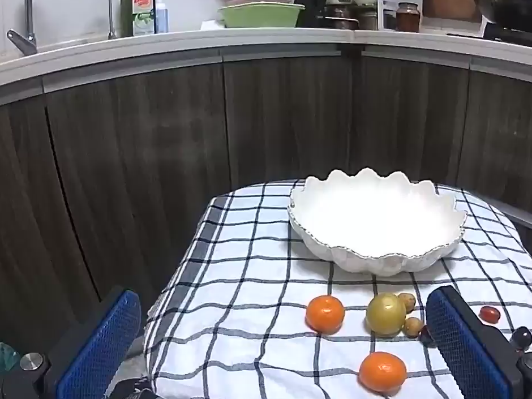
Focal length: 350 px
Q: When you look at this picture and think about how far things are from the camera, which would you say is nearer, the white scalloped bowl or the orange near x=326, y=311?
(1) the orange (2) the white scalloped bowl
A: (1) the orange
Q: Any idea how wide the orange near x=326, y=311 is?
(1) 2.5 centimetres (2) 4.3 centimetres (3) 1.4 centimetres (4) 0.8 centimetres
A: (2) 4.3 centimetres
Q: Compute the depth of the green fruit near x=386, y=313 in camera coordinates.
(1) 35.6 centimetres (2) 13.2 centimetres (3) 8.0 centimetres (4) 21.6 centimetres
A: (1) 35.6 centimetres
